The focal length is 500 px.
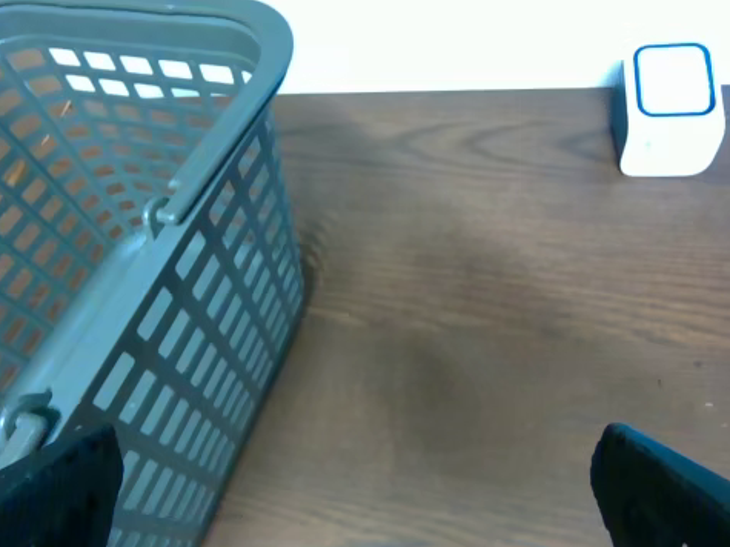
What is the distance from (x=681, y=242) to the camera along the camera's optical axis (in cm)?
49.3

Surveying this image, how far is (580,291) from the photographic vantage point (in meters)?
0.480

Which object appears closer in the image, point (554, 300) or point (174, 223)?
point (174, 223)

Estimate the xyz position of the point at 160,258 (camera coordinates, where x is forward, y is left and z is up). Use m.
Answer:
(0.211, 0.087, 0.006)

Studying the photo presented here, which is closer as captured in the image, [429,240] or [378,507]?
[378,507]

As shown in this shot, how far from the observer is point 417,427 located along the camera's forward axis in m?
0.431

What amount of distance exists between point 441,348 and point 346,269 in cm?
13.2

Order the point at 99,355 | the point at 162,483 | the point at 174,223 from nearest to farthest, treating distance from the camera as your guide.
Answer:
the point at 99,355 < the point at 174,223 < the point at 162,483

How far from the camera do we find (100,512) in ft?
0.304

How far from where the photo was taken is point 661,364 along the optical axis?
1.420 feet

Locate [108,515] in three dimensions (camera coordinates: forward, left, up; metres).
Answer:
(0.096, 0.050, -0.047)

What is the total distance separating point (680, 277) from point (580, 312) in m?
0.102

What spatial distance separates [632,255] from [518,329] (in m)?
0.141

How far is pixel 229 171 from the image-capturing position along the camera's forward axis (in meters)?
0.255

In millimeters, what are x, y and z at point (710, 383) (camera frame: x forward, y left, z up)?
(419, -288, -92)

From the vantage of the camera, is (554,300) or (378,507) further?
(554,300)

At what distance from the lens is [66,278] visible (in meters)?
0.502

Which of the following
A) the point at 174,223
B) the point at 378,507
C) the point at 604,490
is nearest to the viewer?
the point at 604,490

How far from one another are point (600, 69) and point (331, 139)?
1.105ft

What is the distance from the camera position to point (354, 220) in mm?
561

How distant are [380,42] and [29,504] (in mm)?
634

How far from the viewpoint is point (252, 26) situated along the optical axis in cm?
29.2

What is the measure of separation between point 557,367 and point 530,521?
130 millimetres
